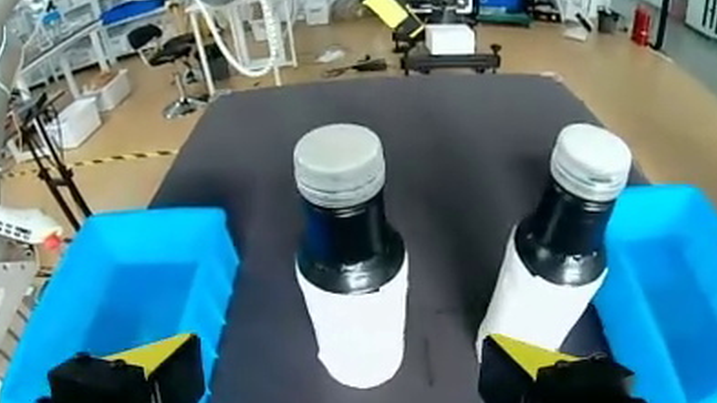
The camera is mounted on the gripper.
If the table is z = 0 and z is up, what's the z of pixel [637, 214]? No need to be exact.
45 millimetres.
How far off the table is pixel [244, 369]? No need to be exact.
0 millimetres.
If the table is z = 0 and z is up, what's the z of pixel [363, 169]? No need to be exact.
193 millimetres.
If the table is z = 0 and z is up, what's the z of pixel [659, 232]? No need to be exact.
17 millimetres.
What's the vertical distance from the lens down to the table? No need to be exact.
286 millimetres.
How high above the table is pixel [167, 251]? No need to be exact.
27 millimetres.
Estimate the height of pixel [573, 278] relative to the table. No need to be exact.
131 millimetres.
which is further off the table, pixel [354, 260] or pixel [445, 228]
Pixel [354, 260].
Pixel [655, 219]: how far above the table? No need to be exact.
35 millimetres.
